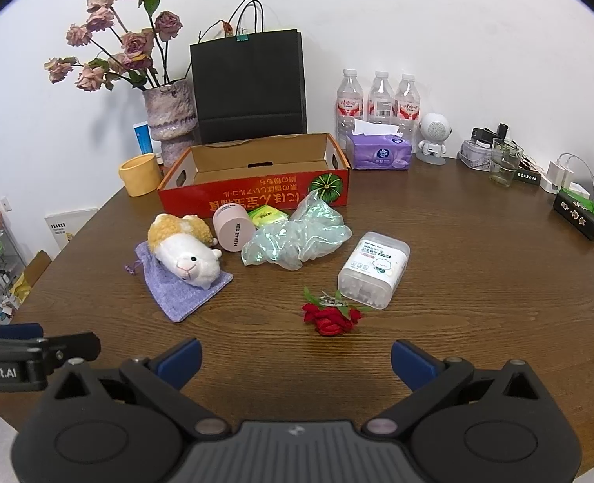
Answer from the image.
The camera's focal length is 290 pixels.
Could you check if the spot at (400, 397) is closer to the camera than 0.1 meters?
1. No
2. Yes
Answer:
1. No
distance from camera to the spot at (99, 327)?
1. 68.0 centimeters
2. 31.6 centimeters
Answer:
2. 31.6 centimeters
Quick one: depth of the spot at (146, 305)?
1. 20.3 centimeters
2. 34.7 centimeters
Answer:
2. 34.7 centimeters
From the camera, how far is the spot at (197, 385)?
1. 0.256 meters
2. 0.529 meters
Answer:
1. 0.256 meters
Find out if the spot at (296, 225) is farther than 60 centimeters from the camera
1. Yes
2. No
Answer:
2. No
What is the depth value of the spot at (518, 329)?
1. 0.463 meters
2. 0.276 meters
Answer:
2. 0.276 meters
